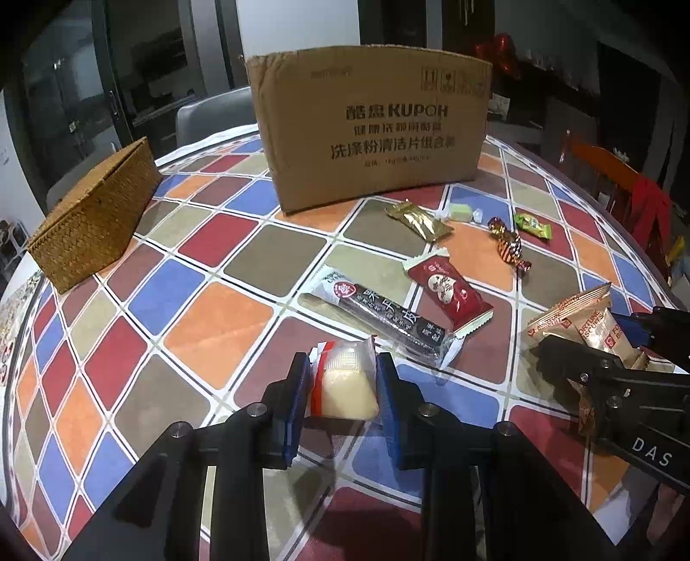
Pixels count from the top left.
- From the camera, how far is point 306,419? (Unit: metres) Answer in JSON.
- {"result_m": 0.129}
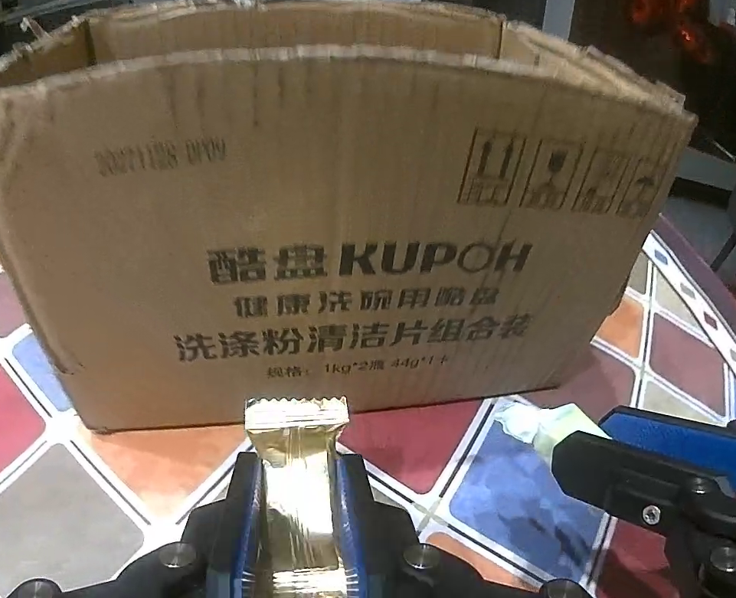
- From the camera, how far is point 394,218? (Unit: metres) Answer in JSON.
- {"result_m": 0.133}
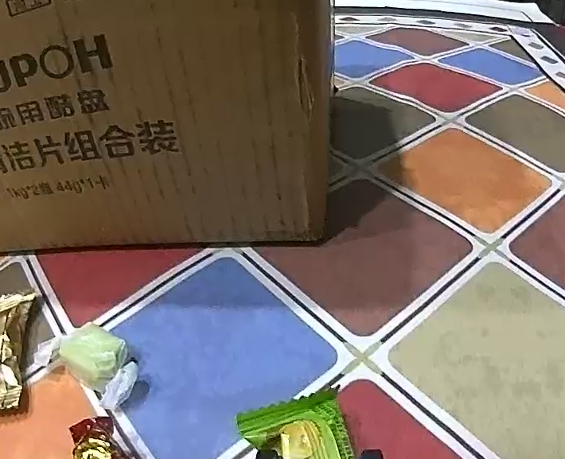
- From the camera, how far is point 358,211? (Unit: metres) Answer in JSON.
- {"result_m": 0.210}
